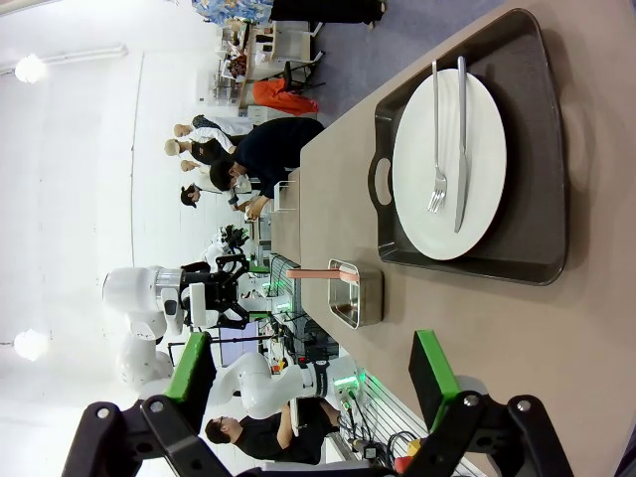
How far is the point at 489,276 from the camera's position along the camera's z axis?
37.8 centimetres

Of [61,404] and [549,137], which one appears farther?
[61,404]

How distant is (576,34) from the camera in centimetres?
24.7

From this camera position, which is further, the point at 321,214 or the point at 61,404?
the point at 61,404

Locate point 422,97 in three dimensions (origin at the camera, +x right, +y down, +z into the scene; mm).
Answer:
(154, -218, 491)

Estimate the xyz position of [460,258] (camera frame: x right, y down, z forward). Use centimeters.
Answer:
(19.3, 2.0, 46.7)

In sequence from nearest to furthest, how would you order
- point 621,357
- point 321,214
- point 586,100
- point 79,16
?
point 621,357
point 586,100
point 321,214
point 79,16

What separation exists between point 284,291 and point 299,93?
2.828 metres

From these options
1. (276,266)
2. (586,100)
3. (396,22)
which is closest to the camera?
(586,100)

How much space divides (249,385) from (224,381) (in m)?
0.087

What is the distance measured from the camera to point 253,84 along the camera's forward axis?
13.479 feet

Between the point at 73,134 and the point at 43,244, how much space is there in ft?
4.705

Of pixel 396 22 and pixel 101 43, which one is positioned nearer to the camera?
pixel 396 22

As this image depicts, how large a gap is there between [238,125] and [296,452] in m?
3.695

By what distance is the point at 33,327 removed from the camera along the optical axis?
3.534m

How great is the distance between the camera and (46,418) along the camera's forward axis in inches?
137.02

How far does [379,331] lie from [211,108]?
163.94 inches

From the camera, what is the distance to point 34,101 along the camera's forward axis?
11.055 feet

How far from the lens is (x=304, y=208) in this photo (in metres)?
1.256

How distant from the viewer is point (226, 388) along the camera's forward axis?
1066 millimetres

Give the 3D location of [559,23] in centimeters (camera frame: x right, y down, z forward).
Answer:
(25.2, -23.1, 26.3)

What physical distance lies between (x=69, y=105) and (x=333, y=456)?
4.753 metres

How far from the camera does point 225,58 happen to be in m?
3.999
